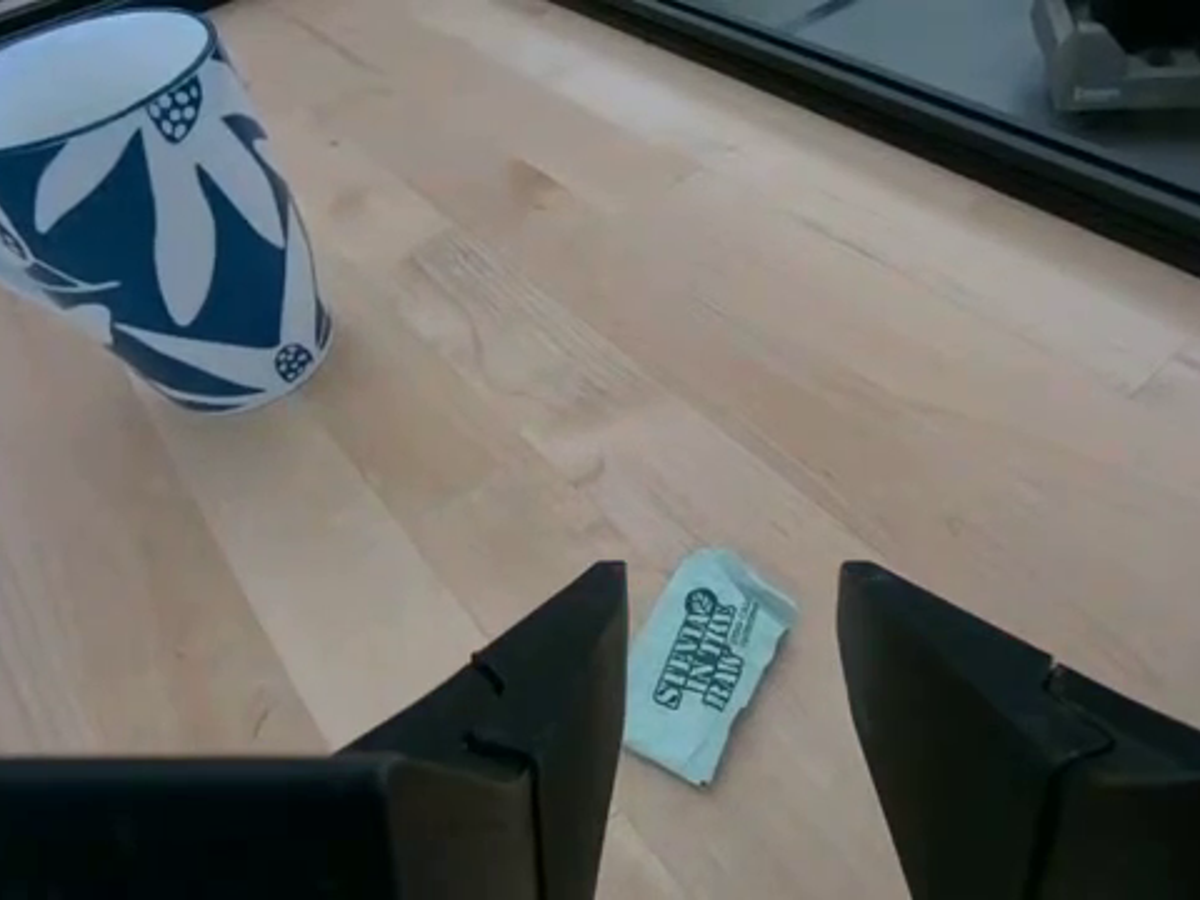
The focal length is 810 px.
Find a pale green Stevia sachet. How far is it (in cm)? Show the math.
Location: (706, 663)
Endpoints: (647, 760), (747, 566)
Apparent size = √((747 - 647)² + (760 - 566)²) = 218 px
Real size ≈ 5.5 cm
Distance = focal length · real size / apparent size = 810 · 5.5 / 218 = 20.4 cm
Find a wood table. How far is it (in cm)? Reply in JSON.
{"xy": [1048, 451], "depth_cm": 22.6}
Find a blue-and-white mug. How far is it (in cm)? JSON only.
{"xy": [133, 203], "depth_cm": 21.0}
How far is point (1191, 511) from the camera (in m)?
0.21
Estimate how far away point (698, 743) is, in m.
0.18
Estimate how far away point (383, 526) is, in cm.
23.7
